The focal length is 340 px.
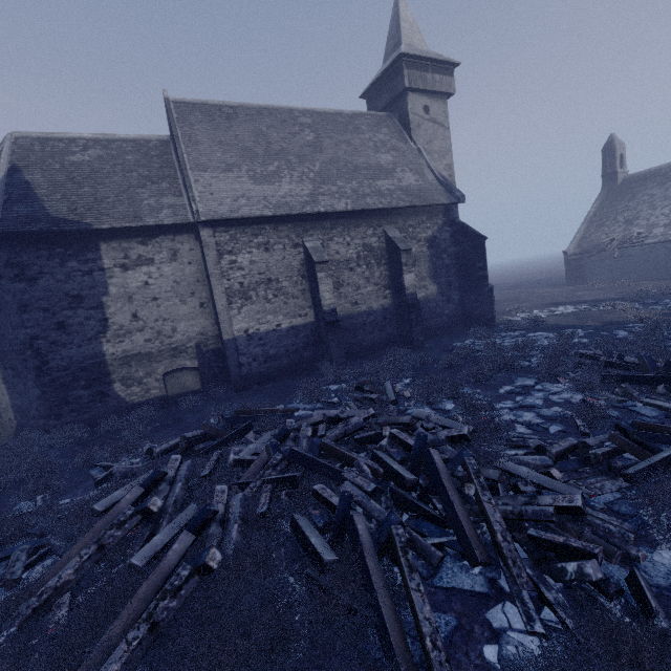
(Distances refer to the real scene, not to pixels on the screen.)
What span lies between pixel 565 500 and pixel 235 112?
19315 mm

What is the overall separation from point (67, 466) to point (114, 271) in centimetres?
677

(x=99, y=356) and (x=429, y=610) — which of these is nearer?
(x=429, y=610)

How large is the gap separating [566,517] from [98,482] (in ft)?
30.4

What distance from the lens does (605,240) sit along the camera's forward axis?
28312 mm

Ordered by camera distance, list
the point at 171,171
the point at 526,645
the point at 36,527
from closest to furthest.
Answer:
the point at 526,645, the point at 36,527, the point at 171,171

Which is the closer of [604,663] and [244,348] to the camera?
[604,663]

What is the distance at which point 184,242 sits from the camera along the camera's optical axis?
13312 millimetres

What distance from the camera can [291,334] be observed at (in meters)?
14.8

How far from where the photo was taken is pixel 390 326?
1692cm

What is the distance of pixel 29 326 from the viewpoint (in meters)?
11.4

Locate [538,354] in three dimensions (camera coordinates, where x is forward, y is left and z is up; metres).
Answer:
(11.18, -6.76, -0.65)

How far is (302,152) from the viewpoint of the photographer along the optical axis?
16.4 meters

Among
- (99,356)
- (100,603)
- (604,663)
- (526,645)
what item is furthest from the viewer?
(99,356)

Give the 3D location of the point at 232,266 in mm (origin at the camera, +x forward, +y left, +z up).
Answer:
(13523, 4163, 2768)

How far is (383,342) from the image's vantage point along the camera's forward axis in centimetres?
1680

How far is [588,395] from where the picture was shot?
7.98 m

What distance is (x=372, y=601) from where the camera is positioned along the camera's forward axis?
11.8ft

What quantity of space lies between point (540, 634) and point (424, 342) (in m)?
13.8

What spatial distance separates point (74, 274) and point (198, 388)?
6.09m

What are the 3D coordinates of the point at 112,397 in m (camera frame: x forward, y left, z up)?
(12.62, 8.38, -2.35)

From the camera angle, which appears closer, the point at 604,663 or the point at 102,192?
the point at 604,663

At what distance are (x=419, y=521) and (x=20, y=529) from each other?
7.10m
